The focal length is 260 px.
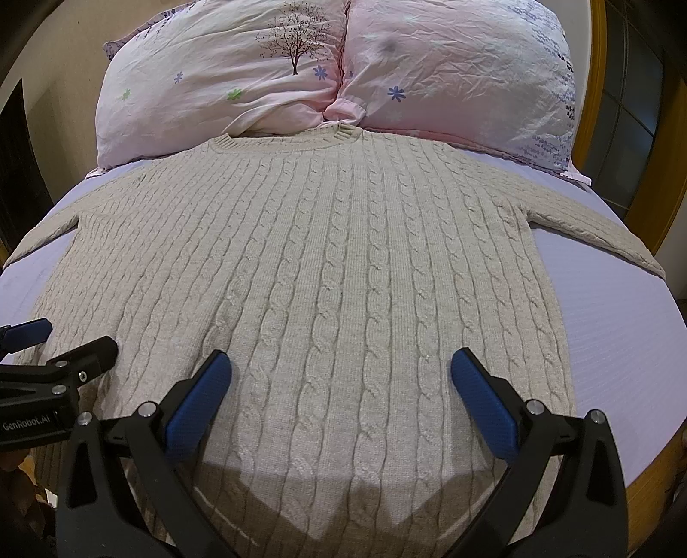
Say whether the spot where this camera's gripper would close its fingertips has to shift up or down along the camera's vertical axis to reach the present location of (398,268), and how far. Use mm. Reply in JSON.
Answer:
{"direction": "up", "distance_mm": 46}

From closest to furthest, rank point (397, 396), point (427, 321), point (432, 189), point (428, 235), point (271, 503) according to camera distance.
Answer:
point (271, 503)
point (397, 396)
point (427, 321)
point (428, 235)
point (432, 189)

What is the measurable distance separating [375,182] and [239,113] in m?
0.244

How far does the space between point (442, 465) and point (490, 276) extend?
127mm

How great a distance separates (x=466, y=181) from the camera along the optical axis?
0.246 meters

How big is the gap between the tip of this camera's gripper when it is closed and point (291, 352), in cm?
2.7

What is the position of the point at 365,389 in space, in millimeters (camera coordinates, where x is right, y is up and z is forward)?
(11, -51, 119)

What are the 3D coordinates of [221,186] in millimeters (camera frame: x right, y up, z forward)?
(-123, 99, 235)

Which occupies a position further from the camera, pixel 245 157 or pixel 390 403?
pixel 245 157

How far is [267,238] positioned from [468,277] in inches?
5.65

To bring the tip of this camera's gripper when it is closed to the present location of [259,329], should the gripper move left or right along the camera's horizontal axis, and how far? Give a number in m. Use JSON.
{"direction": "left", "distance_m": 0.046}

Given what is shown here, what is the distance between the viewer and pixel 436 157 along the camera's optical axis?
279 mm

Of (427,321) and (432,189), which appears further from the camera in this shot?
(432,189)

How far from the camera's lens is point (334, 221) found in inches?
7.81

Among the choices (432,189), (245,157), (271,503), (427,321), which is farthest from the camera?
(245,157)

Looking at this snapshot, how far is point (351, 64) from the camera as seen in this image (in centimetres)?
29.2

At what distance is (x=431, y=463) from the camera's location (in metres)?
0.094

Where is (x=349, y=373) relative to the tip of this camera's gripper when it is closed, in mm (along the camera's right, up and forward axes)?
(3, -8, -5)

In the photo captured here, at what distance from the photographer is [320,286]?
15.8 centimetres

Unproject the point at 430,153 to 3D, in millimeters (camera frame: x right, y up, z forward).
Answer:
(108, 160, 284)

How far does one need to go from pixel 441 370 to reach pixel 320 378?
62mm

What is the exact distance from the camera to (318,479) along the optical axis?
0.297 feet

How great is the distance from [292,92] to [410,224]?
27.9 centimetres

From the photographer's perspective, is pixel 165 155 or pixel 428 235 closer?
pixel 428 235

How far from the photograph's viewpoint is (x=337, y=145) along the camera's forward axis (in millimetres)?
296

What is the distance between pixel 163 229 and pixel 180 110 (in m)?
0.248

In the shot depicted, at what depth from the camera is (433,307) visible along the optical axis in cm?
14.9
